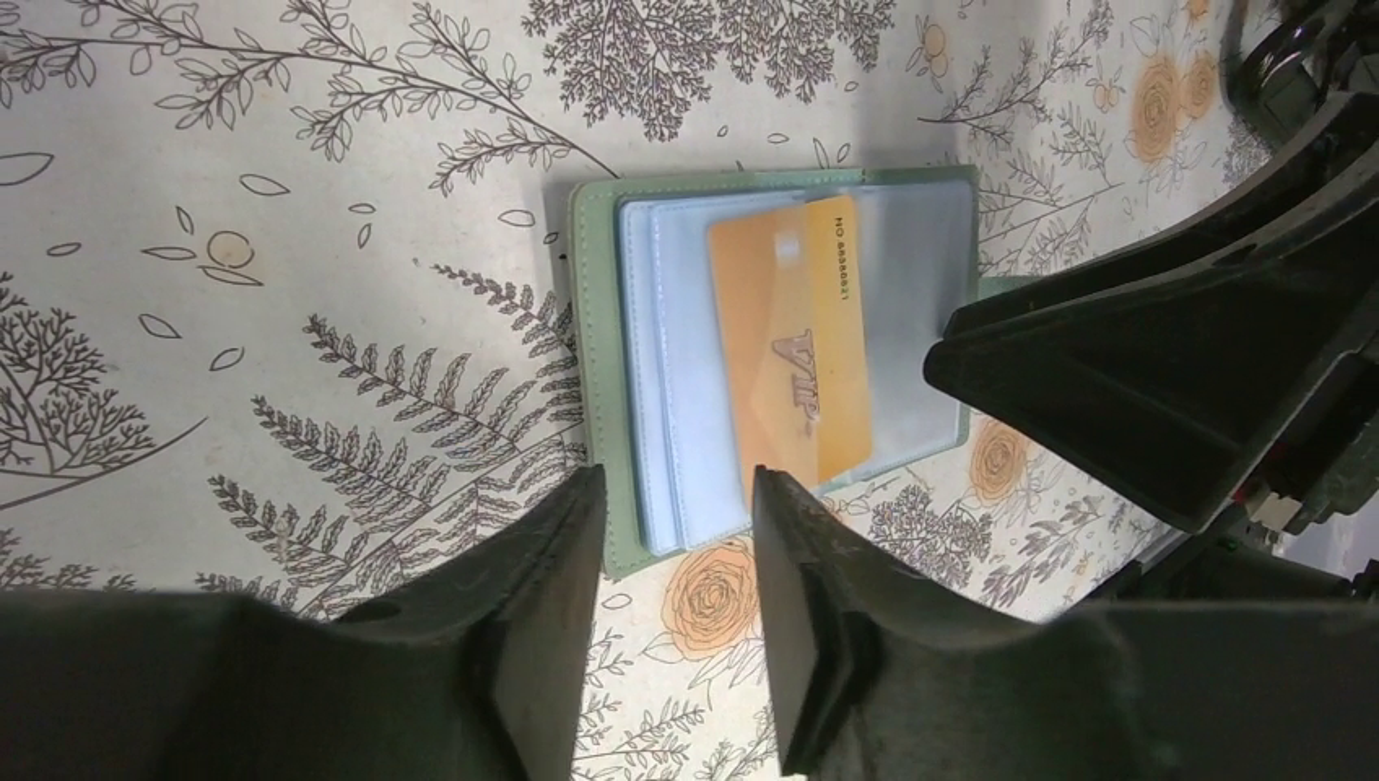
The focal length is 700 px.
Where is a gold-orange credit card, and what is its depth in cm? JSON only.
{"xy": [783, 253], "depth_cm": 19.4}
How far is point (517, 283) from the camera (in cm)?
16.7
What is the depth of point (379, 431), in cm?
15.6
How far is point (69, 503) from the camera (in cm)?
12.9
